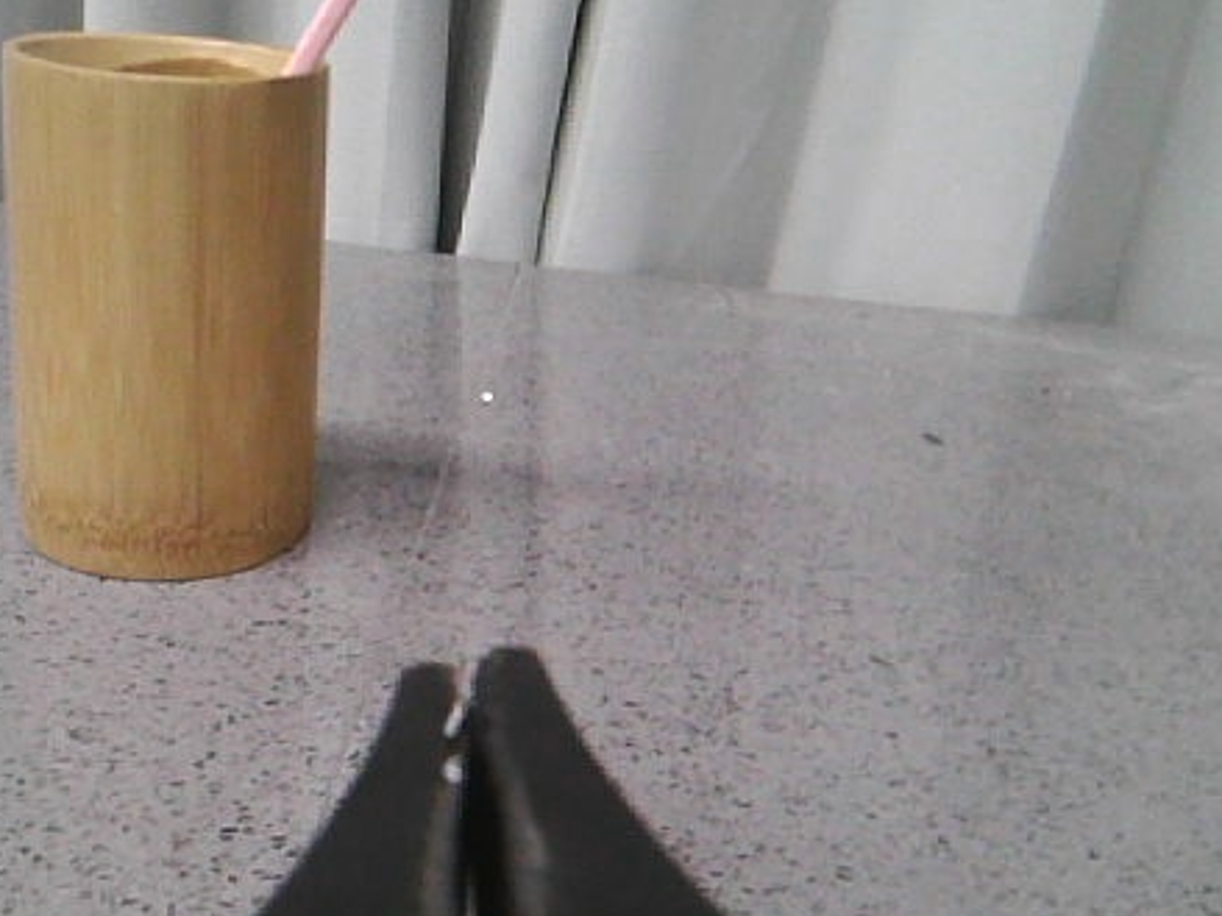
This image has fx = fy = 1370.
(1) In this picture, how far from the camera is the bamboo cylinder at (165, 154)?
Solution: ~306 mm.
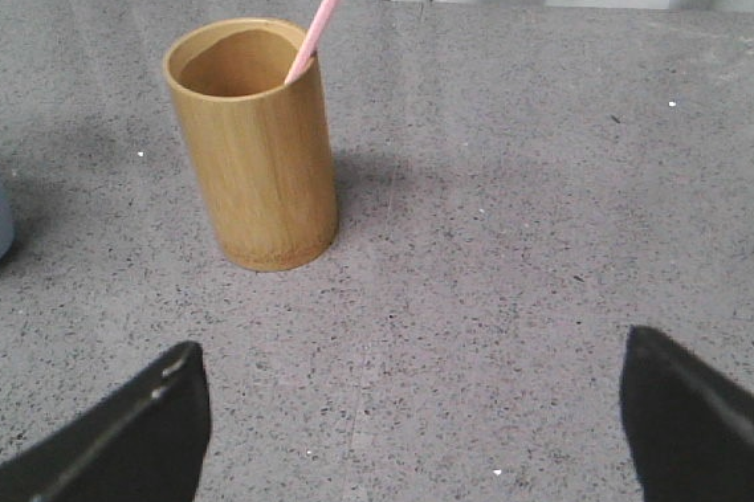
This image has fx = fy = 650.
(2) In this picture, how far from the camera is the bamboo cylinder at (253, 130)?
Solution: ~320 mm.
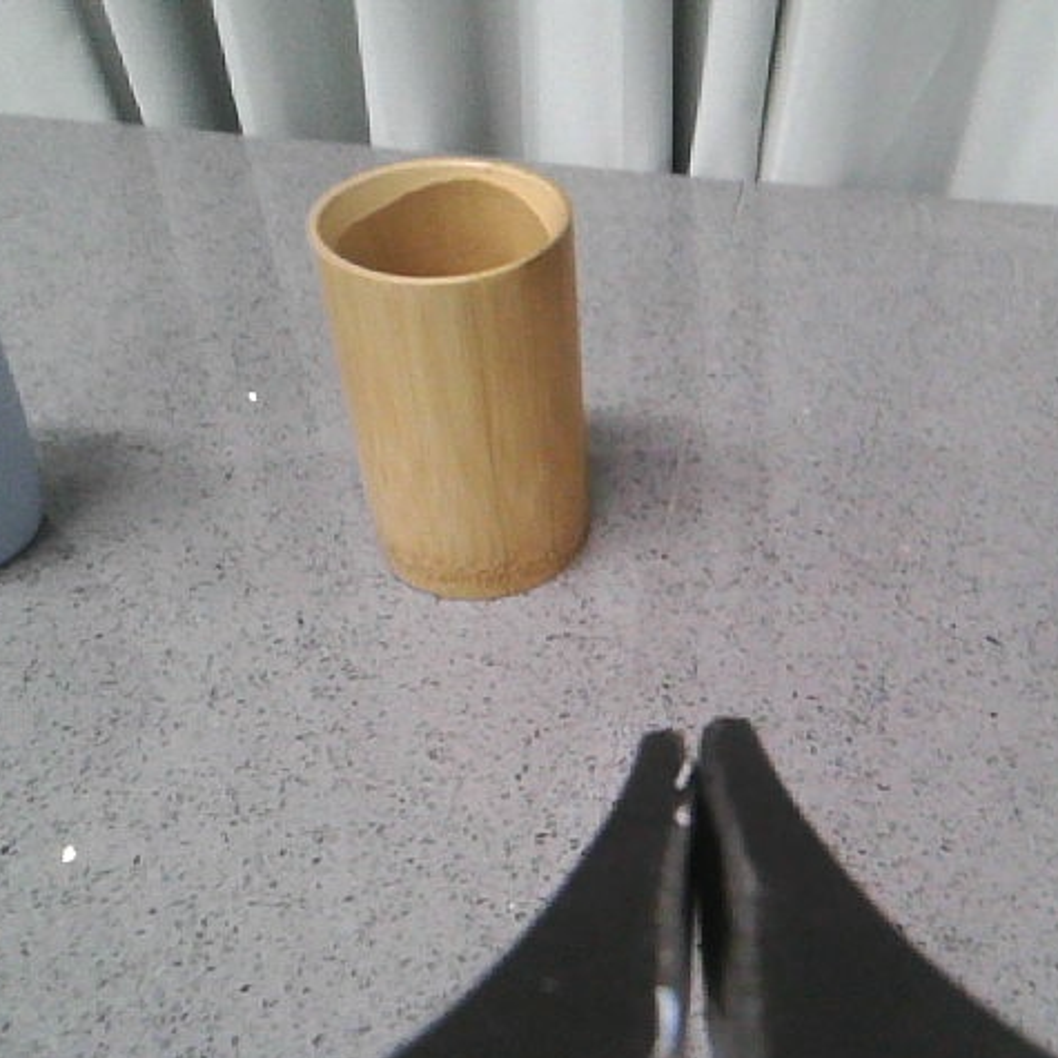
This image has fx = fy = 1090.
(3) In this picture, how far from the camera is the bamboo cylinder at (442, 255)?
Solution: ~374 mm.
